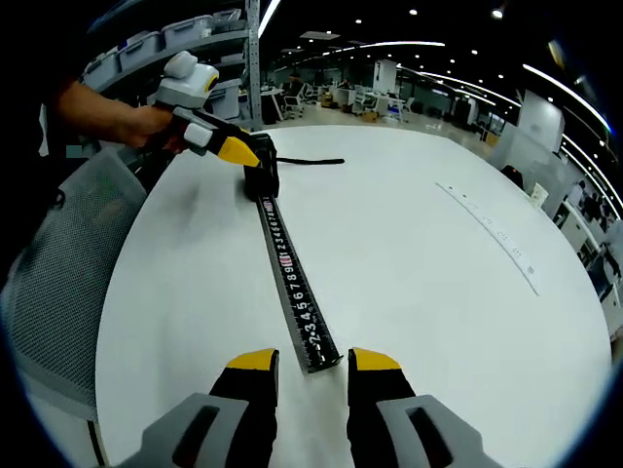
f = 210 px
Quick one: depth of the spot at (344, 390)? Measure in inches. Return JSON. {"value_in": 4.8}
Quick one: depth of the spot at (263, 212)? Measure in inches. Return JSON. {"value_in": 9.7}
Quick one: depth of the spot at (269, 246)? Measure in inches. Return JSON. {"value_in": 8.4}
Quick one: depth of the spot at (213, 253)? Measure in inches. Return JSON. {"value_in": 8.2}
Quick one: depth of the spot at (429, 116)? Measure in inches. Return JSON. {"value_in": 161.0}
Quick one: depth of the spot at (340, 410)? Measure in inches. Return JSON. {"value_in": 4.4}
